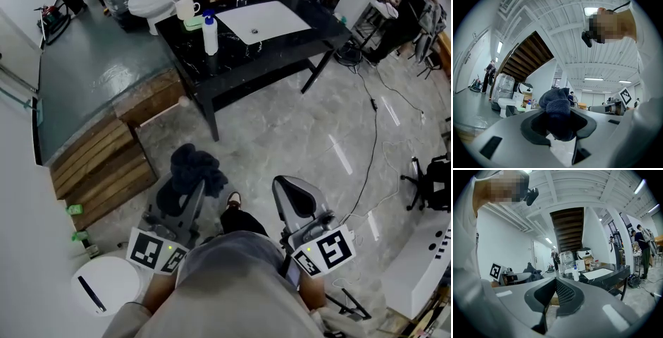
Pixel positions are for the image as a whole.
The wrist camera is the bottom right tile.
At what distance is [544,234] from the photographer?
2691mm

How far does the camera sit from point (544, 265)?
3299 millimetres

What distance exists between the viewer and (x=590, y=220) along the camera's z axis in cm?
132.6

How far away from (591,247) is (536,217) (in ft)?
8.02

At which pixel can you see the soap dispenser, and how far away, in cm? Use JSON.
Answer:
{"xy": [575, 273], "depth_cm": 54.1}

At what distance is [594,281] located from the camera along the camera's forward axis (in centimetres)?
41.2

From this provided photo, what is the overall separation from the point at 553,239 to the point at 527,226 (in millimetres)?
2187

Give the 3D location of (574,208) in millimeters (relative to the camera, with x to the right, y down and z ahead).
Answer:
(594, -1605, 1370)

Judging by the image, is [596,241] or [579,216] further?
[579,216]

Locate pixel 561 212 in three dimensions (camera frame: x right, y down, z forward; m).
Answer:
(0.133, -1.421, 1.489)

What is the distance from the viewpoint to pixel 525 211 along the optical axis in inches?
47.07

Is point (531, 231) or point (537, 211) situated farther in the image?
point (531, 231)

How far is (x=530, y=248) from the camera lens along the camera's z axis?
2191 millimetres

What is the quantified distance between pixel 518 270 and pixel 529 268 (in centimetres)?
173.2

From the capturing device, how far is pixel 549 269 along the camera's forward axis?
148.83 inches

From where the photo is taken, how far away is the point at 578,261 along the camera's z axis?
4.922ft

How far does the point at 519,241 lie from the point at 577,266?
2311mm

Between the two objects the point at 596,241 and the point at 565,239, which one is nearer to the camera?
the point at 596,241
